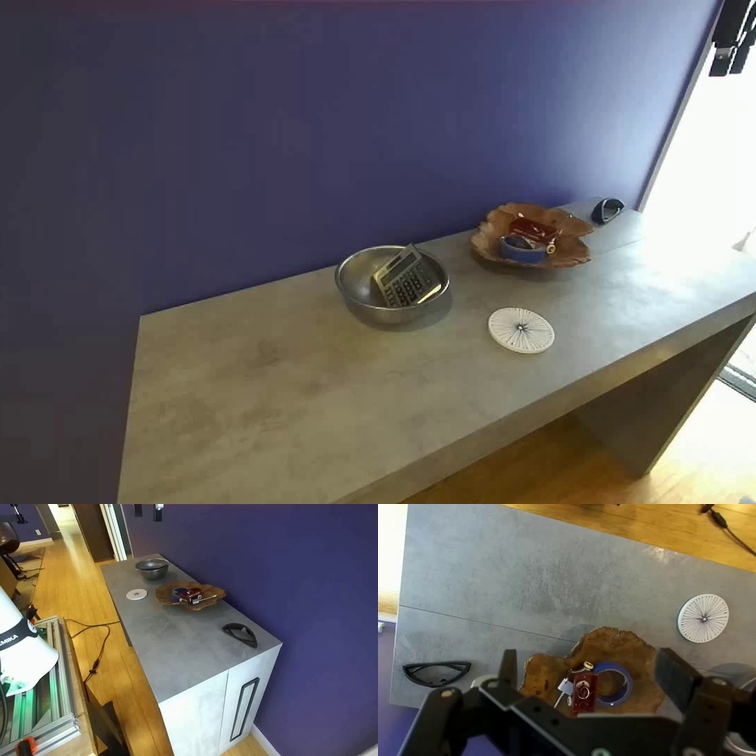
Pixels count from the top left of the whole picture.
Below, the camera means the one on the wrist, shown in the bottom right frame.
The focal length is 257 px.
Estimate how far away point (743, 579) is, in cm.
51.6
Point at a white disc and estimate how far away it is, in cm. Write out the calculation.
Location: (703, 618)
Endpoints: (677, 618), (728, 618)
Span in the image = 728 − 677 = 51 px
Actual span ≈ 10.7 cm
Depth = focal length × actual span ÷ span in the image = 257 × 10.7 ÷ 51 = 53.9 cm
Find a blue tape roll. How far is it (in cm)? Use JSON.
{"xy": [626, 692], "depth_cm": 52.7}
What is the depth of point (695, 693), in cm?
10.1
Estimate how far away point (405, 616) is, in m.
0.508
